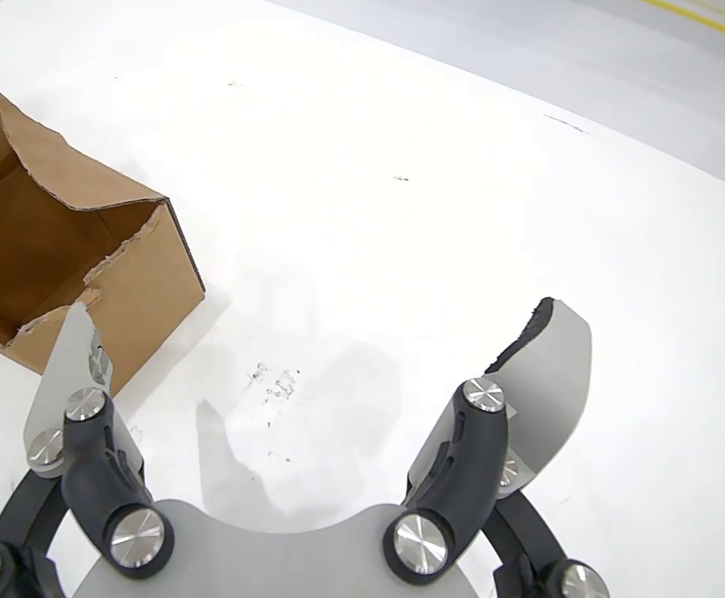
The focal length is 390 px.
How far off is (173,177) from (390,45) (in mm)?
241

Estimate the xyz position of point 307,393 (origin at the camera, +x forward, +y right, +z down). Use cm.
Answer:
(19.6, -3.1, 5.0)

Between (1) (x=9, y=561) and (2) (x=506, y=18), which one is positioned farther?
(2) (x=506, y=18)

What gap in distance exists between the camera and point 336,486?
0.585 feet

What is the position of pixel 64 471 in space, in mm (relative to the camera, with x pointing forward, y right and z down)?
(65, -57, 34)

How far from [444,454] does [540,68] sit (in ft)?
5.880

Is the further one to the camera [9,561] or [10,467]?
[10,467]

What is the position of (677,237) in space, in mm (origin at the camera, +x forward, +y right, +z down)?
(270, 202, -40)

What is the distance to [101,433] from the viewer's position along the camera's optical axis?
7.1 cm

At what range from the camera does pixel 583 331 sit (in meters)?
0.096

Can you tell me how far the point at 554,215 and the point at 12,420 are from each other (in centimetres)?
34.1

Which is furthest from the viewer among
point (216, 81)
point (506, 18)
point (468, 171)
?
point (506, 18)

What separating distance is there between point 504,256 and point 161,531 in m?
0.234

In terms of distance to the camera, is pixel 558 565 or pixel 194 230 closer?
pixel 558 565

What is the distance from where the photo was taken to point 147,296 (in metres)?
0.168

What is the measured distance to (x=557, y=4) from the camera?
5.729 feet

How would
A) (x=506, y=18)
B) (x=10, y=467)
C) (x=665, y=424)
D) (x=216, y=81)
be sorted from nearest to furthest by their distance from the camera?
(x=10, y=467)
(x=665, y=424)
(x=216, y=81)
(x=506, y=18)

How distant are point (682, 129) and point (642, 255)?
1.582m

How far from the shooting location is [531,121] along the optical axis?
1.026 feet

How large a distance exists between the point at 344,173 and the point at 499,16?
1.886m

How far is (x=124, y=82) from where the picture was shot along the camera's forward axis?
29.9cm

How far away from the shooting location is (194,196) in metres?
0.248

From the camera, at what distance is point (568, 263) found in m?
0.251
